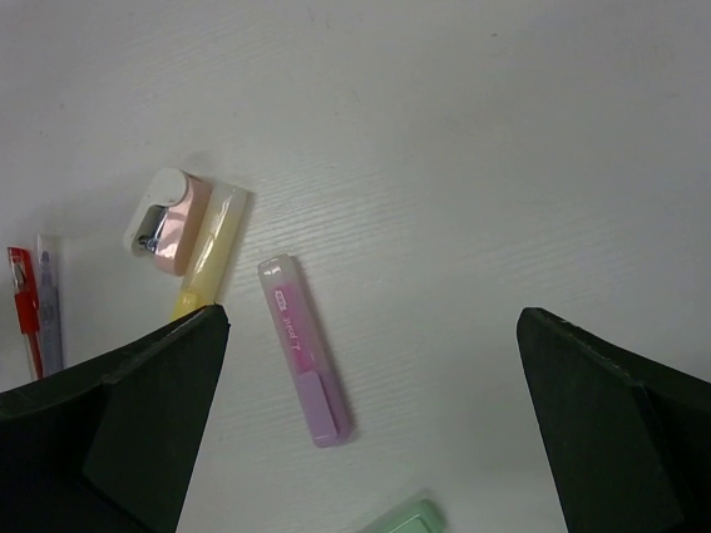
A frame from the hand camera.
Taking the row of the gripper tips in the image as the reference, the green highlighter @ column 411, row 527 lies below it.
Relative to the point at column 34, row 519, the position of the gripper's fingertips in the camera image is higher.
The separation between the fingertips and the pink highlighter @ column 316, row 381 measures 15 centimetres.
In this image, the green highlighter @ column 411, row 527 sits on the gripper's right.
